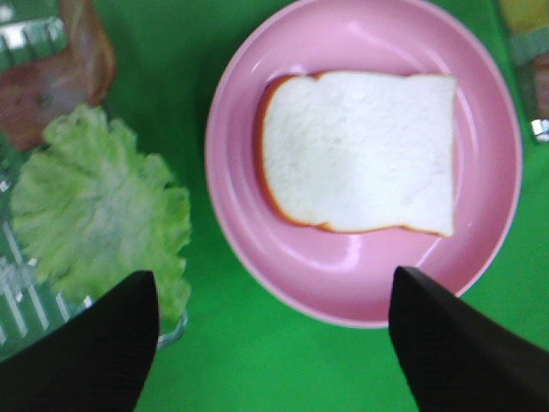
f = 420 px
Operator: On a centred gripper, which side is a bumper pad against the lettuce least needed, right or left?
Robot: right
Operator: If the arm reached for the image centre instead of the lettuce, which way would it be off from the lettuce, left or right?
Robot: right
